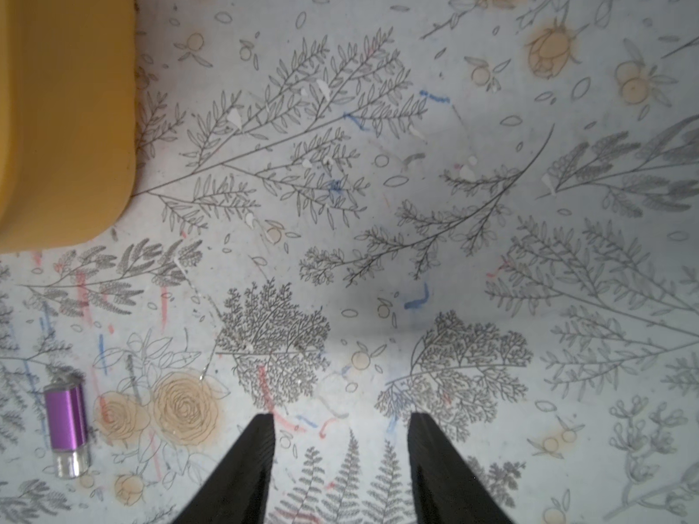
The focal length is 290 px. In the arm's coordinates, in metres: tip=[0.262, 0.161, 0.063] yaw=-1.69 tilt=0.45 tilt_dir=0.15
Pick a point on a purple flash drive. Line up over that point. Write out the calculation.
Purple flash drive: at (64, 394)
Going straight down, the gripper lands at: (355, 368)
Offset right in the picture ≈ -0.156 m
Offset up in the picture ≈ -0.019 m
Picture right, in the arm's axes = (cos(yaw), sin(yaw)) = (cos(-1.69), sin(-1.69)) = (-0.119, -0.993)
Picture up, in the arm's axes = (-sin(yaw), cos(yaw)) = (0.993, -0.119)
Move = offset right · picture right + offset up · picture up = -0.156 · (-0.119, -0.993) + (-0.019) · (0.993, -0.119) = (0.000, 0.157) m
Goal = tip + move = (0.262, 0.161) + (0.000, 0.157) = (0.262, 0.318) m
Length of the move = √(0.000² + 0.157²) = 0.157 m
Lined up before moving (within 0.02 m)? 0.157 ≥ 0.02, so no
